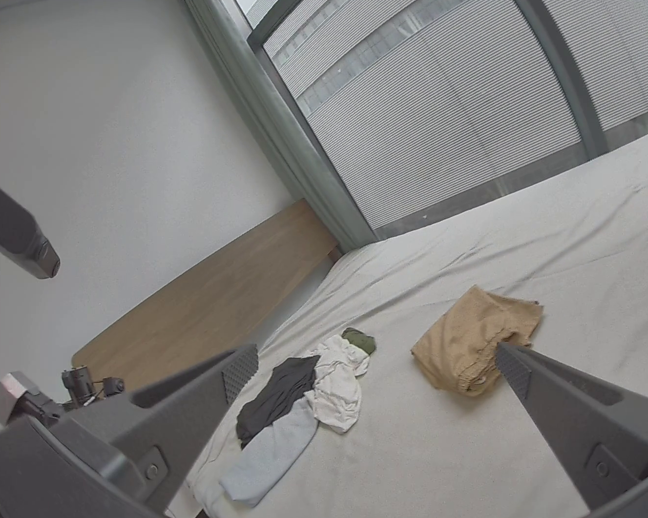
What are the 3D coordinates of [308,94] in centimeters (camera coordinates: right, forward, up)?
(-13.7, 143.2, 103.7)

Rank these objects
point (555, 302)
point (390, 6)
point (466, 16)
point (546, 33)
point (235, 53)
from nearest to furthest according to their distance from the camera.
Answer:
point (555, 302) → point (546, 33) → point (466, 16) → point (390, 6) → point (235, 53)

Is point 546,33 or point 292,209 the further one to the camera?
point 292,209

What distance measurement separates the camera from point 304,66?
133.2 cm

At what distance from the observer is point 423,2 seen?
2.589ft

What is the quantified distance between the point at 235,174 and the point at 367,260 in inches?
36.55

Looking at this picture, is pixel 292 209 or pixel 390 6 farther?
pixel 292 209

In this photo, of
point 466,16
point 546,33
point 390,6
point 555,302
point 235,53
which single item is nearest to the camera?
point 555,302

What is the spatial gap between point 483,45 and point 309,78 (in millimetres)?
1037

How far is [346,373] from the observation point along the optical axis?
654 mm

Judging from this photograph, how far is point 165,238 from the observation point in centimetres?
111.4

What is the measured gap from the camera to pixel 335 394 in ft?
1.995

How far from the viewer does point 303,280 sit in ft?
5.223

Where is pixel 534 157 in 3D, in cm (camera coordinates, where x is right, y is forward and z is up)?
(103.6, 91.8, 48.3)

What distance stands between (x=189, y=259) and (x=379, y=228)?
1.131 meters

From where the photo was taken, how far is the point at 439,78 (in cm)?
98.4

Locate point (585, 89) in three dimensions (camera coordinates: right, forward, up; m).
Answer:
(1.067, 0.546, 0.684)

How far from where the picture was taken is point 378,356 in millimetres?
690

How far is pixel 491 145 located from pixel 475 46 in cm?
51.2

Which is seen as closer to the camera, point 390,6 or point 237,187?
point 390,6

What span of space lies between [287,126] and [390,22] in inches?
32.52

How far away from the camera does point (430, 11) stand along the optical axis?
80.2 centimetres

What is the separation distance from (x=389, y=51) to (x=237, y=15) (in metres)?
1.222
